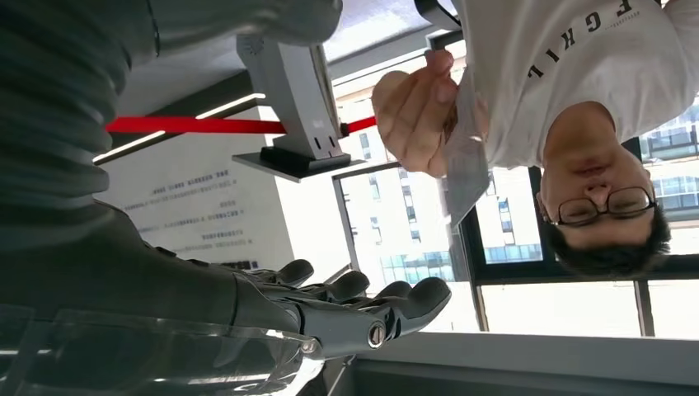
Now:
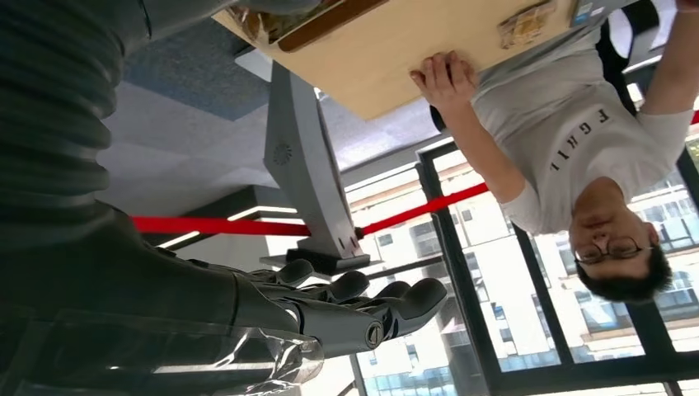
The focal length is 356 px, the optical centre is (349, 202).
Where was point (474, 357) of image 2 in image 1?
[462, 249]
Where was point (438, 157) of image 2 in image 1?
[451, 44]
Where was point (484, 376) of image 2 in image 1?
[468, 267]
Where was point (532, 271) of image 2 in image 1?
[532, 175]
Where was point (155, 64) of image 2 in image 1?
out of view
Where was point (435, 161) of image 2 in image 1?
[448, 48]
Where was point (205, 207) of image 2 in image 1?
[200, 93]
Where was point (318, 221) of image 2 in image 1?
[293, 120]
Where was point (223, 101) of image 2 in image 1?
out of view
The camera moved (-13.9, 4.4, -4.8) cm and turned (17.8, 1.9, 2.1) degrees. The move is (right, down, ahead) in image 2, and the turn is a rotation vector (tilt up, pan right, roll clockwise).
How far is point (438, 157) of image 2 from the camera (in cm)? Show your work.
Same point in image 1: (451, 44)
Lens distortion: small
With the camera's turn undone = (451, 44) rotated by (-17.8, -1.9, -2.1) degrees = (427, 161)
Shift in x = 427 - 438 = -11 px
Pixels from centre = 427 - 349 = 78 px
Depth = (focal length × move right - pixels from centre × move ahead) / shift = (356 × (-13.9) - 78 × (-4.8)) / (-11) = (-4948.4 - (-374.4)) / (-11) = -4574 / (-11) = 415.8 cm
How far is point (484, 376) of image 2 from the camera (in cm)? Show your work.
Same point in image 1: (468, 267)
Lens distortion: small
With the camera's turn undone = (468, 267) rotated by (-17.8, -1.9, -2.1) degrees = (472, 386)
Shift in x = 472 - 484 = -12 px
Pixels from centre = 472 - 349 = 123 px
Depth = (focal length × move right - pixels from centre × move ahead) / shift = (356 × (-13.9) - 123 × (-4.8)) / (-12) = (-4948.4 - (-590.4)) / (-12) = -4358 / (-12) = 363.2 cm
